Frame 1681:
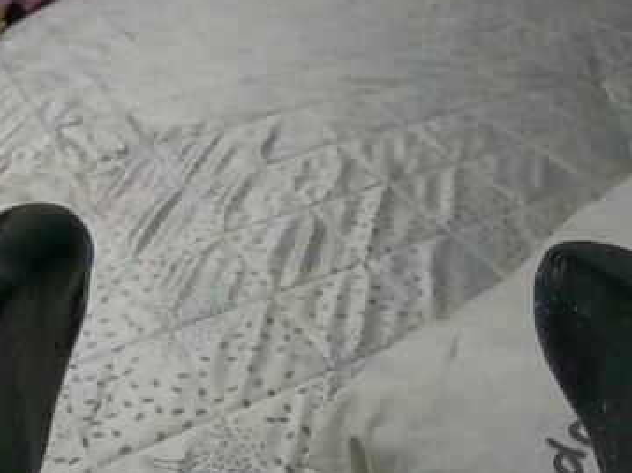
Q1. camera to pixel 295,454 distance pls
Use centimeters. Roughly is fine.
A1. About 52 cm.

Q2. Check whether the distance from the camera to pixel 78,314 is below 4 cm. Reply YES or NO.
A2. NO.

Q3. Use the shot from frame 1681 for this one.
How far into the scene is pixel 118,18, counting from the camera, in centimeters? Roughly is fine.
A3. About 115 cm.

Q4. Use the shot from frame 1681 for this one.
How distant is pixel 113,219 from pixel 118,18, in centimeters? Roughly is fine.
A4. About 56 cm.

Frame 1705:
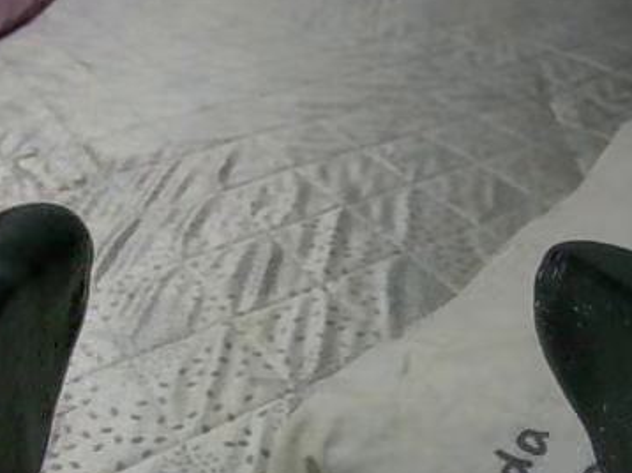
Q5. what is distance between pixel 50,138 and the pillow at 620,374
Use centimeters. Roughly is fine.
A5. About 92 cm.

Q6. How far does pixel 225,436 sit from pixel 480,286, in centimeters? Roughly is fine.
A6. About 22 cm.

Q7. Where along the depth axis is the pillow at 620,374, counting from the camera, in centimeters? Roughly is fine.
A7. About 9 cm.

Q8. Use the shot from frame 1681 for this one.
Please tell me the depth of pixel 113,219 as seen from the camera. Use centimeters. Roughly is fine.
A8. About 73 cm.

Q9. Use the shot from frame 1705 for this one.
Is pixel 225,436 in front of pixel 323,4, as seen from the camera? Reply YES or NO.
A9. YES.

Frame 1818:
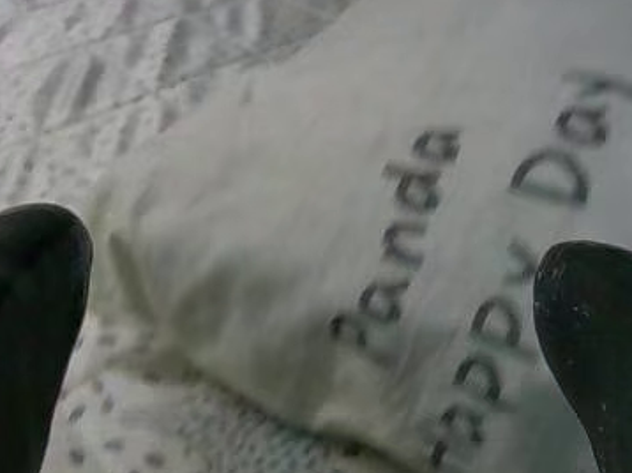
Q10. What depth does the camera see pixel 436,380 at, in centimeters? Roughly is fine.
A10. About 24 cm.

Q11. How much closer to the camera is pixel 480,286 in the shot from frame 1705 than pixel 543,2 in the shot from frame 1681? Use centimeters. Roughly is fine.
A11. 72 cm.

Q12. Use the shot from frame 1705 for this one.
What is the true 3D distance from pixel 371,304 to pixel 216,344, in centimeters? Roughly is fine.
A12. About 15 cm.

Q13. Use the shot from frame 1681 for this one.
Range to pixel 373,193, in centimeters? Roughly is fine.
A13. About 77 cm.

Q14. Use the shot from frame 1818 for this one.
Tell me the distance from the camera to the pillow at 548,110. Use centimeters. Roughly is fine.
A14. About 25 cm.

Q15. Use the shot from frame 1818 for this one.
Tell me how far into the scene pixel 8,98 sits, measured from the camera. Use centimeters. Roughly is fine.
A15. About 51 cm.

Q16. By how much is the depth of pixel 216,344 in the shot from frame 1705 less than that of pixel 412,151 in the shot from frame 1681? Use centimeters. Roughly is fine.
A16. 22 cm.

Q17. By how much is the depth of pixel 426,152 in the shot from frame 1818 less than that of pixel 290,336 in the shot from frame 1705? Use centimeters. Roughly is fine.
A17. 38 cm.

